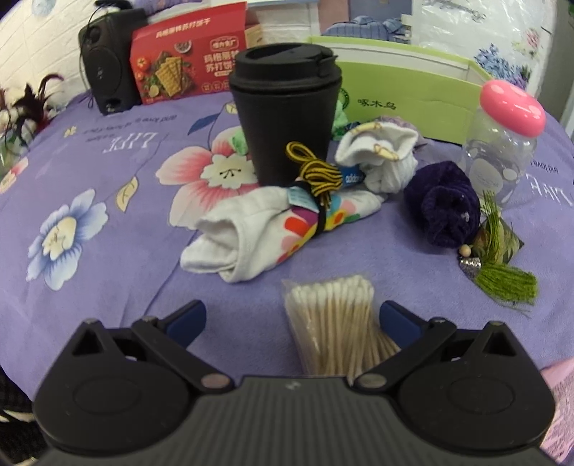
Of the green box at (405,93) and the dark purple cloth roll at (445,208), the one sitting further away is the green box.
From the viewpoint of this photo, the red cracker box at (187,68) is 37.0 centimetres away.
Looking through the camera, the purple flowered tablecloth at (107,200) is about 24.6 centimetres away.
The Euclidean distance from the black cup at (285,107) to the green tassel charm at (502,269) measures 20.3 centimetres.
The 3D distance between the dark purple cloth roll at (445,208) and the black speaker at (107,72) comes to 59.7 centimetres.
The black cup at (285,107) has a depth from the camera of 16.3 centimetres.
The black speaker at (107,72) has a depth from the camera of 35.0 centimetres.
